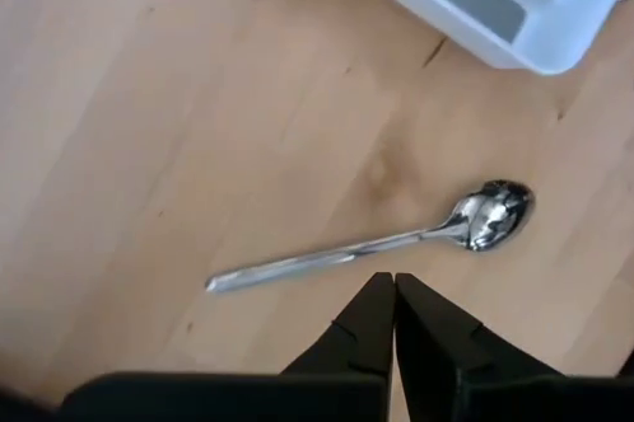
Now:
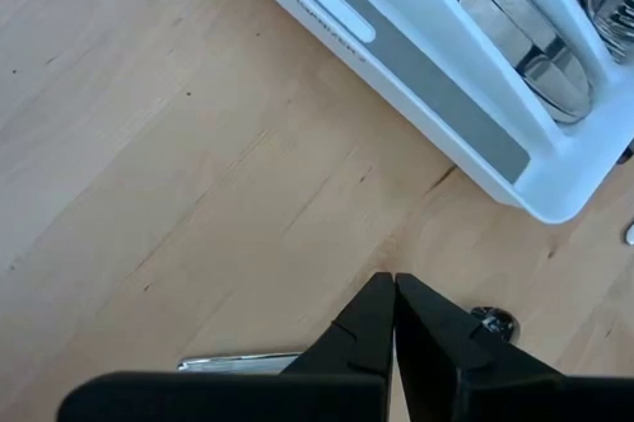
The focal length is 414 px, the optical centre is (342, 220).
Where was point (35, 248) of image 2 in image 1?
[42, 198]
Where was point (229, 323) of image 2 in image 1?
[245, 238]
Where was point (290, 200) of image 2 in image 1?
[279, 105]
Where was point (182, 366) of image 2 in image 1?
[210, 286]
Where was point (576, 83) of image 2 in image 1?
out of view
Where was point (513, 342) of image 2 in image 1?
[530, 211]
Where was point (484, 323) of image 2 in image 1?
[497, 197]
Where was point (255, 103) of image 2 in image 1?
[220, 8]
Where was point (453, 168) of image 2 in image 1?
[444, 40]
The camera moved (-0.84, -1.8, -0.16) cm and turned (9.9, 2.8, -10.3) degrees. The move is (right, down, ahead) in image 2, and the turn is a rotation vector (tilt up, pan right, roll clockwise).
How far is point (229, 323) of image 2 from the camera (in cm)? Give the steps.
In image 1: (245, 238)
Lens distortion: small
With the camera's turn undone = (245, 238) rotated by (-9.9, -2.8, 10.3) degrees = (213, 291)
Shift in y = 291 - 323 = -32 px
Pixels from centre = 291 - 220 = 71 px
Depth = (focal length * move down - pixels from centre * move ahead) / shift = (414 * (-1.8) - 71 * (-0.16)) / (-32) = (-745.2 - (-11.36)) / (-32) = -733.84 / (-32) = 22.9 cm
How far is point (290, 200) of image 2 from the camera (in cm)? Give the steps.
In image 1: (279, 105)
Lens distortion: small
With the camera's turn undone = (279, 105) rotated by (-9.9, -2.8, 10.3) degrees = (275, 167)
Shift in y = 167 - 200 = -33 px
Pixels from centre = 167 - 220 = -53 px
Depth = (focal length * move down - pixels from centre * move ahead) / shift = (414 * (-1.8) - (-53) * (-0.16)) / (-33) = (-745.2 - 8.48) / (-33) = -753.68 / (-33) = 22.8 cm
